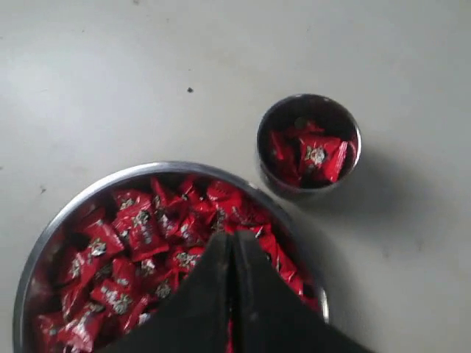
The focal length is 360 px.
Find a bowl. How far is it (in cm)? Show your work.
Location: (329, 114)
Edges: (257, 147), (360, 147)
Size in pixels = 360 - 257 = 103 px
Actual size ≈ 6.5 cm
Distance from the camera = focal length × actual size / size in pixels = 360 × 6.5 / 103 = 22.7 cm
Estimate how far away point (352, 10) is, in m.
0.327
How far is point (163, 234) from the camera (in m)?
0.293
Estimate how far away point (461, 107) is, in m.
0.298
